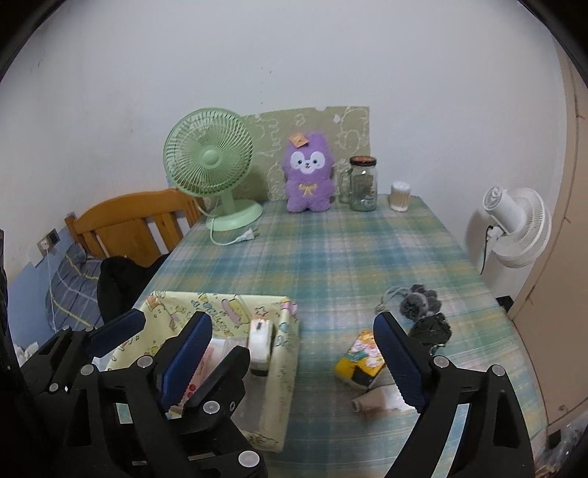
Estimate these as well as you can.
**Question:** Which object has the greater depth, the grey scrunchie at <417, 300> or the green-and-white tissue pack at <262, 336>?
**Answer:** The grey scrunchie is more distant.

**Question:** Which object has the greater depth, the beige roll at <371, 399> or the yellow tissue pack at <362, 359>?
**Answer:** The yellow tissue pack is more distant.

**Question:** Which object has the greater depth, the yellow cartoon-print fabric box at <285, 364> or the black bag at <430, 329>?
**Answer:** The black bag is more distant.

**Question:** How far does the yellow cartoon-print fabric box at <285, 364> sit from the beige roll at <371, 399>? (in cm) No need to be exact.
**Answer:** Somewhere around 11 centimetres.

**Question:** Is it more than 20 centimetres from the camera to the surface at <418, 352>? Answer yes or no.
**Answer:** no

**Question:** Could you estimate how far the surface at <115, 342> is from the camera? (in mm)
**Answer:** It's about 112 millimetres away.

